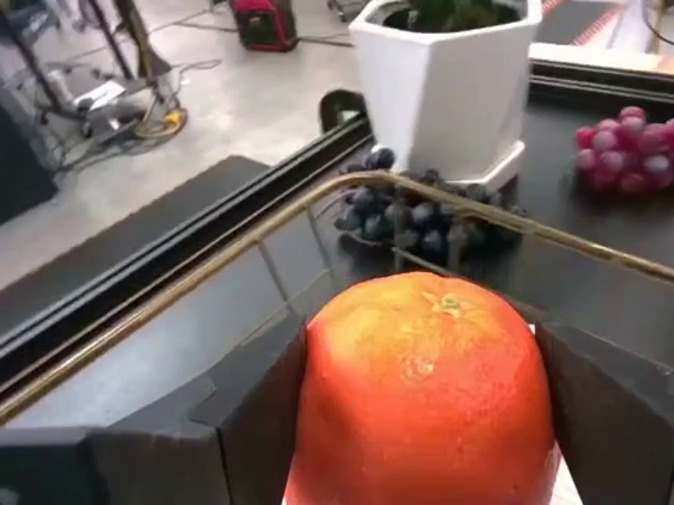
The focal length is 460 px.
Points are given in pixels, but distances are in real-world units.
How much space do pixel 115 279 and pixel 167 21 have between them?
5262mm

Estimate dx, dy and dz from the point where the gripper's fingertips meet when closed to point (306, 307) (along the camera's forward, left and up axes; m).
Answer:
(0.210, 0.041, -0.018)

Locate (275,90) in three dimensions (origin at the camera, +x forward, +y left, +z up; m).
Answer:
(3.101, 0.400, 1.086)

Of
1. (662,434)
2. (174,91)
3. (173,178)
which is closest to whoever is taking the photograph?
(662,434)

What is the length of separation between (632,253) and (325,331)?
0.289 metres

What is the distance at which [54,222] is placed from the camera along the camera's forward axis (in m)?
2.299

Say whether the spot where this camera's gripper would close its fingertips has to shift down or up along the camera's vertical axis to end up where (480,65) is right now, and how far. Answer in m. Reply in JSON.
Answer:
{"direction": "up", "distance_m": 0.147}

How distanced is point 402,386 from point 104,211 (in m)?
2.493

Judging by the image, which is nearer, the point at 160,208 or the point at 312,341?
the point at 312,341

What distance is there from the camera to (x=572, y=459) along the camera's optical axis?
3.27 inches

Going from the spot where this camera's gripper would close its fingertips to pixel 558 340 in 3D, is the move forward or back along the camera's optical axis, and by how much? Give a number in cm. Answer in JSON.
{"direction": "back", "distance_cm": 2.0}

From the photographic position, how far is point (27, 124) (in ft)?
8.140

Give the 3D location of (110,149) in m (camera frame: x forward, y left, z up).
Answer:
(2.842, 1.342, 0.615)

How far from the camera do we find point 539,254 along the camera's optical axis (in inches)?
12.35

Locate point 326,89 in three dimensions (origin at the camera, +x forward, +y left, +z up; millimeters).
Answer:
(2977, 61, 1062)

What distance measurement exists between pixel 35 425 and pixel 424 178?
29.9 centimetres

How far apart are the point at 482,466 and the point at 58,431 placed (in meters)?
0.067

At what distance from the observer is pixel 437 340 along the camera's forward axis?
86mm

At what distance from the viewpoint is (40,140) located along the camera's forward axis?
2.574 metres

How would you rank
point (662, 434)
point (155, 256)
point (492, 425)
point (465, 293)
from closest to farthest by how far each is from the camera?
point (662, 434) → point (492, 425) → point (465, 293) → point (155, 256)

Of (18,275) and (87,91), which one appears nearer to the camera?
(18,275)

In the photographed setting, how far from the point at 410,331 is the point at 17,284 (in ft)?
7.237

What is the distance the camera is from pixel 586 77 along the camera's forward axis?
0.490 metres

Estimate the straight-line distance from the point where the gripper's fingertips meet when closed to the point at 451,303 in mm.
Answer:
16

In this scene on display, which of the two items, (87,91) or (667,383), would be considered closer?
(667,383)

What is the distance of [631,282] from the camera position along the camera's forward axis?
27.9cm

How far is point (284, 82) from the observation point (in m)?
3.184
